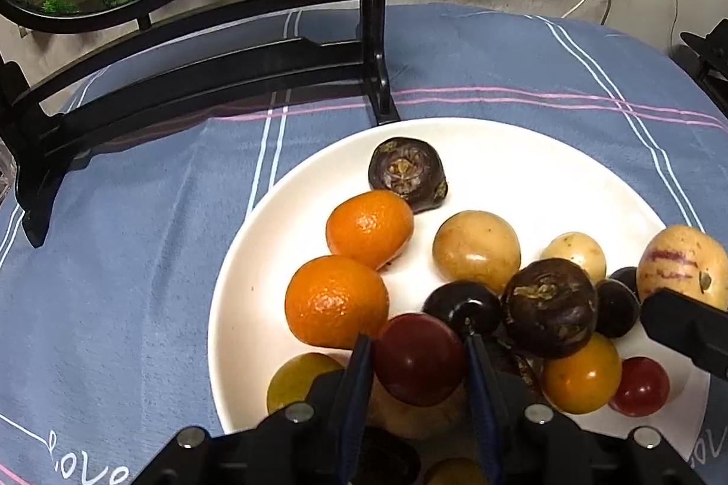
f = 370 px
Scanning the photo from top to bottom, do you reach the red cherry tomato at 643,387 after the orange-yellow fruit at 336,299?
yes

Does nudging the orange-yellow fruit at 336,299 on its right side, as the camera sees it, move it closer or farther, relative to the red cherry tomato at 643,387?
farther

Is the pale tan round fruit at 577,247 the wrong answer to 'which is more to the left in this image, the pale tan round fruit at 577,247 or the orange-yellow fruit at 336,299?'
yes

